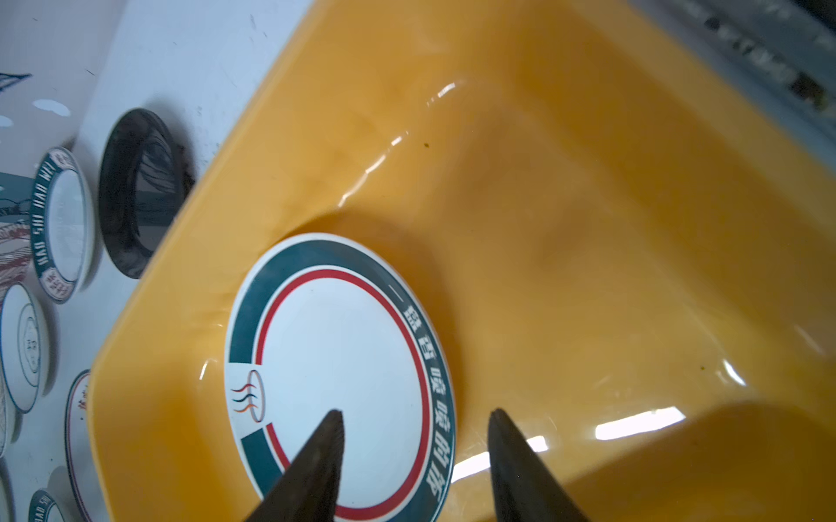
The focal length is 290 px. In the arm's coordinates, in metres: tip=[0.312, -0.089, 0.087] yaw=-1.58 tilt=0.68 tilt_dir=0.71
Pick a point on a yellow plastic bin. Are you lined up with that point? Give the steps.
Yellow plastic bin: at (599, 216)
Going straight down, the gripper lands at: (474, 360)
Offset right in the image ≈ 0.057 m
Offset up in the image ≈ 0.069 m
Image right, in the arm's axes = (cos(yaw), sin(yaw)) = (cos(-1.58), sin(-1.58)) = (-0.009, -1.000)
Image up, in the arm's axes = (-sin(yaw), cos(yaw)) = (1.000, -0.009)
Move = offset right * image right + offset up * image up = 0.057 * (-0.009, -1.000) + 0.069 * (1.000, -0.009) = (0.068, -0.058) m
Target = tip + move = (0.312, -0.089) + (0.068, -0.058) = (0.380, -0.147) m
Distance to move = sqrt(0.068^2 + (-0.058)^2) = 0.089 m
Lined up (within 0.02 m)? 0.089 >= 0.02, so no
